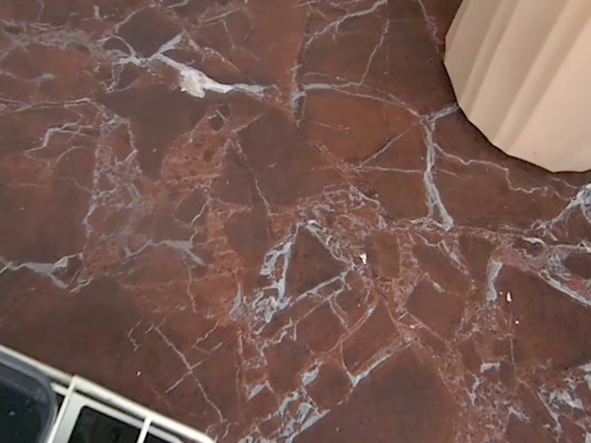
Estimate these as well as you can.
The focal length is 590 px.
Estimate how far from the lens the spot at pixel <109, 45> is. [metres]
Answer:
0.415 metres
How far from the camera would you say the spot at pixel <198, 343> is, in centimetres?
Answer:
37.4 centimetres
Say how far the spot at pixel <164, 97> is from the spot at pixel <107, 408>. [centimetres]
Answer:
23.3 centimetres
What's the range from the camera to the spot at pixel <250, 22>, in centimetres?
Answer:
46.0 centimetres
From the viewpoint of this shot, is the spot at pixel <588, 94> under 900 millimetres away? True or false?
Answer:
True
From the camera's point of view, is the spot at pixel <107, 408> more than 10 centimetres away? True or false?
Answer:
True
